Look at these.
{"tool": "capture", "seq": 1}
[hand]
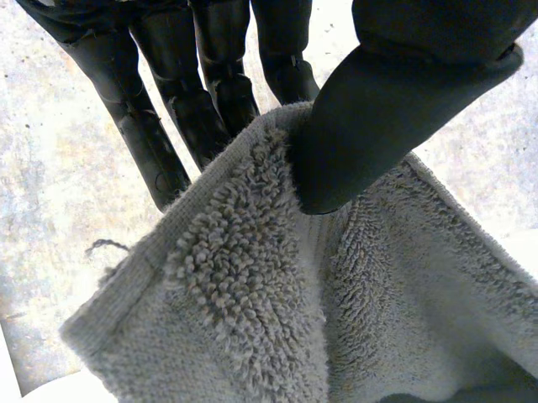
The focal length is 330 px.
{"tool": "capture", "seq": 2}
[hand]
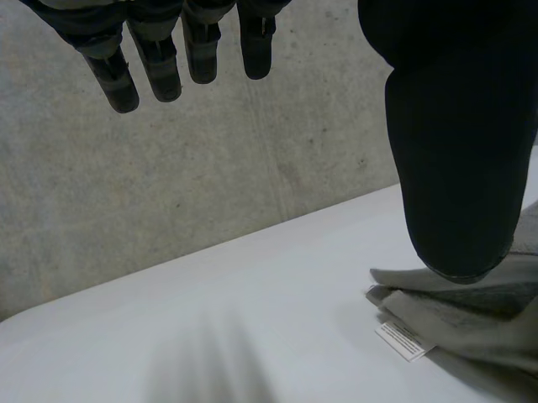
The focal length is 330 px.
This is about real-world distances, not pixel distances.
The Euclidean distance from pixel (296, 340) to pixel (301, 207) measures 17 in.
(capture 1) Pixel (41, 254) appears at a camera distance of 24 in.
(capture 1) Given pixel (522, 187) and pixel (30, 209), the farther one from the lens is pixel (522, 187).
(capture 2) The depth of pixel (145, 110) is 24 in.
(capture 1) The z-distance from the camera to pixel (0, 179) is 23 in.
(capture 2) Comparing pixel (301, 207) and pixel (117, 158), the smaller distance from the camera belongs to pixel (117, 158).
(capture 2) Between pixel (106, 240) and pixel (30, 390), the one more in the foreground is pixel (30, 390).
